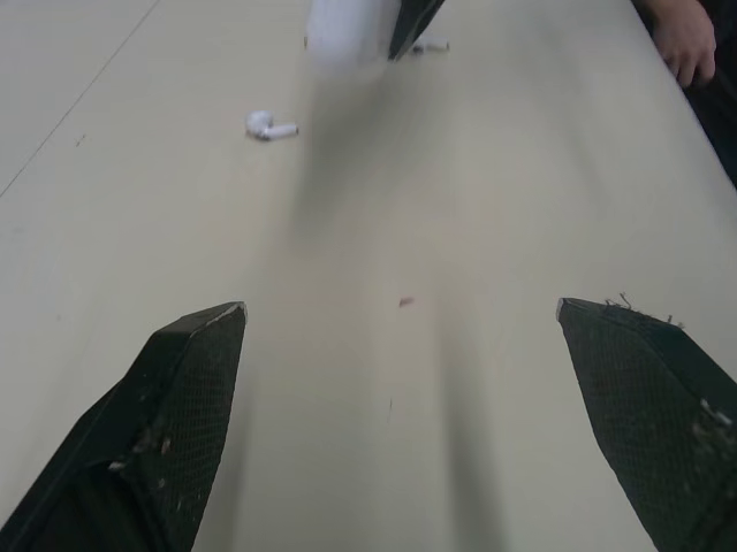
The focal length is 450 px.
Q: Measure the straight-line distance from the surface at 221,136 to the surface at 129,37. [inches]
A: roughly 6.0 in
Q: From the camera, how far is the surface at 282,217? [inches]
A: roughly 8.9 in
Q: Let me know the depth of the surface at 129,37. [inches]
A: roughly 13.1 in
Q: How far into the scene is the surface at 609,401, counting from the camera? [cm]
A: roughly 8.2 cm
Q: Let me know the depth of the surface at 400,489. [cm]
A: roughly 15.3 cm
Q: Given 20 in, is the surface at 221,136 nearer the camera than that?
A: yes
